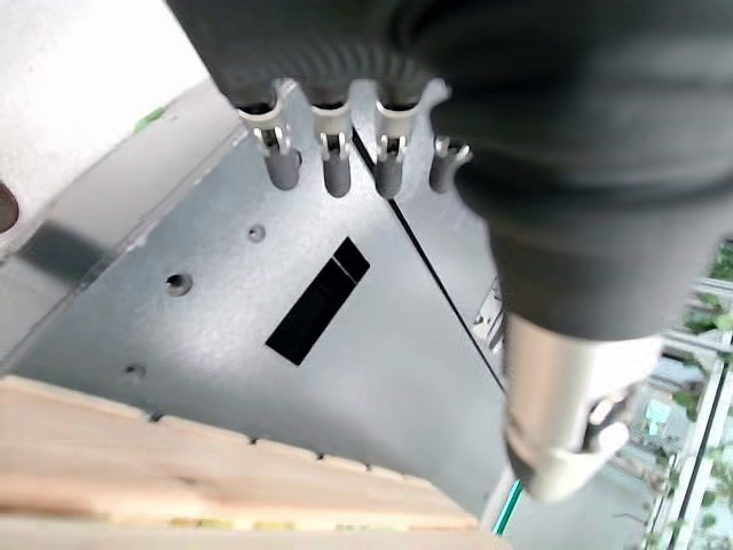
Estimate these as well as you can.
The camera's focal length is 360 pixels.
Prompt: I'd like the distance from the camera to pixel [138, 359]. Round it. Use a full sentence.
Response: From where the picture was taken, pixel [138, 359] is about 16 centimeters away.

Prompt: Given pixel [314, 479] and pixel [16, 262], return the one closer to the camera. Use a full sentence.
Response: Of pixel [314, 479] and pixel [16, 262], the one in front from the camera's view is pixel [314, 479].

Prompt: Can you tell me which is farther away, pixel [50, 343] or pixel [404, 59]? Use a full sentence.
Response: From the camera's viewpoint, the farther of pixel [50, 343] and pixel [404, 59] is pixel [50, 343].

Prompt: Estimate the distance between the camera and pixel [391, 147]. Round it. Tell me briefly.
Response: By my estimate, pixel [391, 147] is 15 centimeters from the camera.

Prompt: Say how far pixel [404, 59] is from pixel [16, 262]. Round it. Use a full sentence.
Response: The actual distance between pixel [404, 59] and pixel [16, 262] is close to 37 centimeters.

Prompt: Please tell me the depth of pixel [257, 85] as seen from the camera. Round it. Tell me briefly.
Response: Pixel [257, 85] has a depth from the camera of 9 centimeters.

